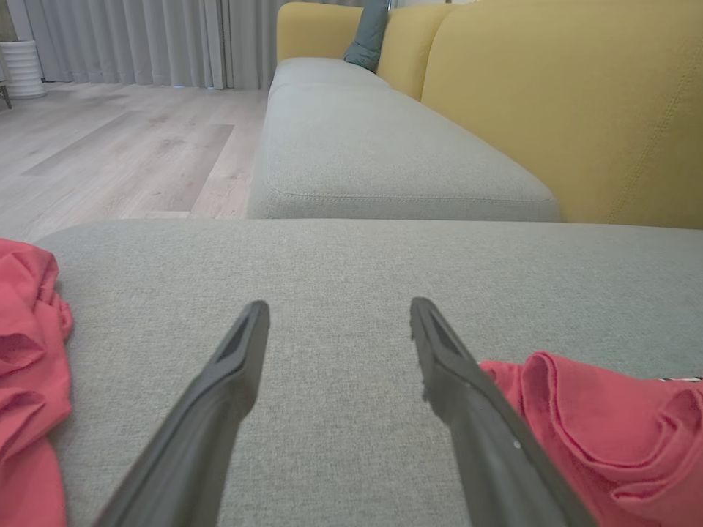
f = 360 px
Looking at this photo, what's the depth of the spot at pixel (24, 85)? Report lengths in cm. roughly 237.7 centimeters
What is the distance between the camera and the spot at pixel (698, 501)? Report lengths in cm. roughly 12.2 centimeters
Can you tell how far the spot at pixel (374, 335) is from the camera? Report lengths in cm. roughly 24.7 centimeters
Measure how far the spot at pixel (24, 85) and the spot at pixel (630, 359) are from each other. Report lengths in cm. roughly 353.7 centimeters
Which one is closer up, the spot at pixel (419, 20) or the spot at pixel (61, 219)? the spot at pixel (61, 219)
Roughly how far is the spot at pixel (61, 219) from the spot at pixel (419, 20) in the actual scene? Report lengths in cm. roughly 160.3 centimeters
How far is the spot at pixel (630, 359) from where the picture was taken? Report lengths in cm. roughly 24.6 centimeters
